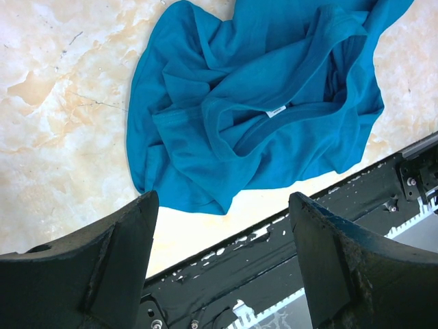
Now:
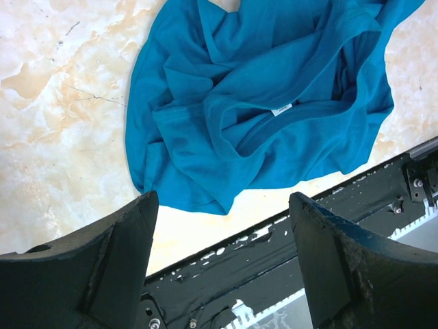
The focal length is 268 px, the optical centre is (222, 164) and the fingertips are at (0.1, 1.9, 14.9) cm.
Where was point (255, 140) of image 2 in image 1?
[252, 140]
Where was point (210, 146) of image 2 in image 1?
[208, 147]
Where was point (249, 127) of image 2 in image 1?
[245, 128]
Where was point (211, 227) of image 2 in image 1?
[210, 228]
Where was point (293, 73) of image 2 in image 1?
[286, 77]
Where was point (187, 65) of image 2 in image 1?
[185, 70]
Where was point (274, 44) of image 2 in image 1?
[267, 50]
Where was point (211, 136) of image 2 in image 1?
[209, 136]
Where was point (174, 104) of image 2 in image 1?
[173, 108]
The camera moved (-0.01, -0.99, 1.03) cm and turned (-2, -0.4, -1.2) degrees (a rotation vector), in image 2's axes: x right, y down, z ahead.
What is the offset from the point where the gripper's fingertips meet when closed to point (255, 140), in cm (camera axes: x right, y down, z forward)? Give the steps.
Match in image 1: (252, 140)
Lens distortion: small
Without the rotation = (252, 140) rotated by (2, 0.4, 1.2) degrees = (255, 131)
Shift in y = 131 - 140 = -9 px, too small to triangulate
Depth: about 28.9 cm
Right of the camera = (x - centre x) * depth / focal length = (255 - 222) * 28.9 / 268 = 3.6 cm
Down from the camera = (y - centre y) * depth / focal length = (140 - 164) * 28.9 / 268 = -2.6 cm
From the fingertips = (right, down, depth) - fingertips = (3.6, -2.6, 28.9) - (0.1, 1.9, 14.9) = (3.5, -4.5, 14.0) cm
Between the fingers? no
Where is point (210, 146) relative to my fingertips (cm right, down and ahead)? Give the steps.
Match in image 1: (208, 147)
Lens distortion: small
Without the rotation = (208, 147) rotated by (2, 0.4, 1.2) degrees = (210, 137)
Shift in y = 137 - 146 = -9 px, too small to triangulate
Depth: about 27.1 cm
Right of the camera = (x - centre x) * depth / focal length = (210 - 222) * 27.1 / 268 = -1.2 cm
Down from the camera = (y - centre y) * depth / focal length = (146 - 164) * 27.1 / 268 = -1.8 cm
From the fingertips = (right, down, depth) - fingertips = (-1.2, -1.8, 27.1) - (0.1, 1.9, 14.9) = (-1.3, -3.7, 12.2) cm
Between the fingers? no
